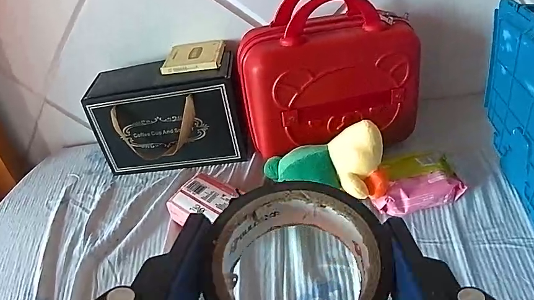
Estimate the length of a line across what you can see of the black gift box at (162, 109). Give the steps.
True size ~ 19.8 cm
Edge pixels: (155, 62), (171, 168)
Apparent size = sqrt((171 - 155)**2 + (168 - 62)**2) = 107 px
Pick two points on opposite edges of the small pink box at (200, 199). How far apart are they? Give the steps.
True size ~ 9.6 cm
Edge pixels: (176, 224), (219, 181)
Apparent size = sqrt((219 - 176)**2 + (224 - 181)**2) = 61 px
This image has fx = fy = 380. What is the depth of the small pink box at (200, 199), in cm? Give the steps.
Distance = focal length * true size / apparent size = 380 * 9.6 / 61 = 59.8 cm
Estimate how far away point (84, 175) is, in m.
0.71
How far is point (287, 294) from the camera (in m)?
0.48
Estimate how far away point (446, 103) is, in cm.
78.9
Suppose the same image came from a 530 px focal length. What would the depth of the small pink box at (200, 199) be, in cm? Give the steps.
Distance = focal length * true size / apparent size = 530 * 9.6 / 61 = 83.4 cm
